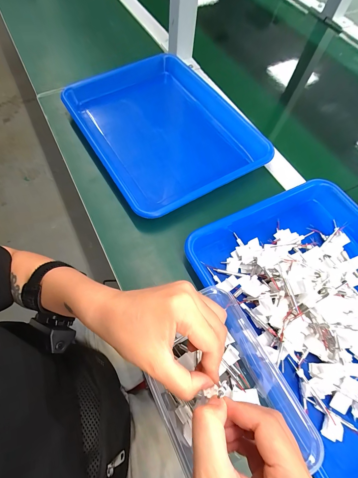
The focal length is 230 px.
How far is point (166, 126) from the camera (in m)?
0.38
